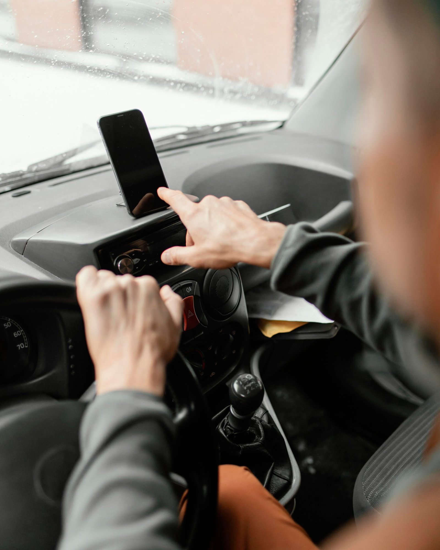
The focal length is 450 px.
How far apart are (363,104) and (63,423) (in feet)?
1.54

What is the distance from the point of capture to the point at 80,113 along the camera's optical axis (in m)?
1.17

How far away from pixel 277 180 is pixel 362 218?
3.57 feet

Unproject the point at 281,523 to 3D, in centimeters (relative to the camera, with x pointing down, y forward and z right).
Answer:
(35, 62, 9)

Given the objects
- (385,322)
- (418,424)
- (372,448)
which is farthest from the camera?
(372,448)

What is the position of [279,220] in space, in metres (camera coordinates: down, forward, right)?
(-0.16, 1.32, 0.18)

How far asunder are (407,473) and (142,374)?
2.00 feet

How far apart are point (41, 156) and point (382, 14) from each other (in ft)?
3.23

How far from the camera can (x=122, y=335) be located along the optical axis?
18.4 inches

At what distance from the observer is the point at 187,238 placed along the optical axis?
0.86 m

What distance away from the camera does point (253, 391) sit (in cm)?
90

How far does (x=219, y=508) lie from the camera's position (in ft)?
2.12

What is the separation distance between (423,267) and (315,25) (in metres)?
1.57

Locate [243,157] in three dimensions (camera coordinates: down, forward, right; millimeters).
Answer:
(-377, 1436, 77)

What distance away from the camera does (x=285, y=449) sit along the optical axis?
1047 millimetres

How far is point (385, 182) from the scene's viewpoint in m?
0.38

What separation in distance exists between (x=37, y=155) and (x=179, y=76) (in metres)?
0.55

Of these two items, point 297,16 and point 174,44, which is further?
point 297,16

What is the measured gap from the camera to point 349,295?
694mm

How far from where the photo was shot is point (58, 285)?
53 centimetres

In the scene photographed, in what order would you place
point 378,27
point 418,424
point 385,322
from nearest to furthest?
point 378,27 < point 385,322 < point 418,424

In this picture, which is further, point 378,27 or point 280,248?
point 280,248

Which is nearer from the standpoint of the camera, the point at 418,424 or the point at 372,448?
the point at 418,424
